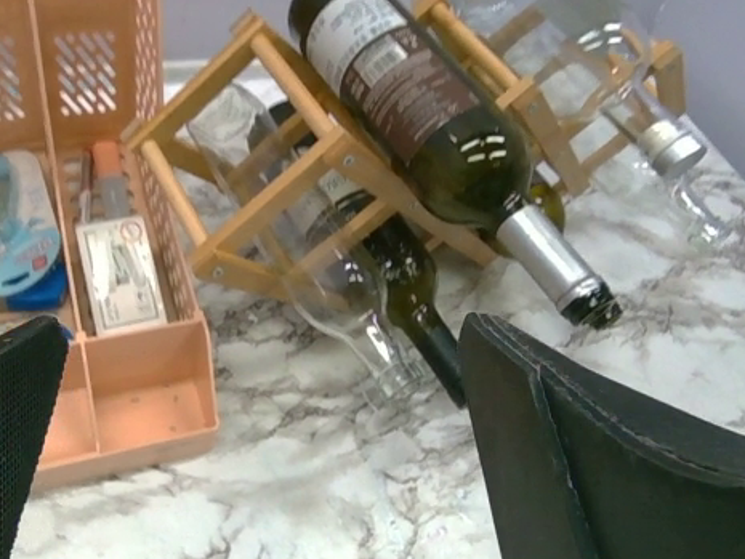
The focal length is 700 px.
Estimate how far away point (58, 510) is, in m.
0.47
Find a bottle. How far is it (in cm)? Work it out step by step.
Pixel: (455, 146)
Edges: (415, 193), (501, 111)
Apparent span = √((501 - 415)² + (193 - 111)²) = 119 px
Physical span ≈ 6.9 cm
Depth = focal length × physical span / apparent span = 700 × 6.9 / 119 = 40.6 cm
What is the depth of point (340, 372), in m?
0.57
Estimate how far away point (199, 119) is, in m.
0.53
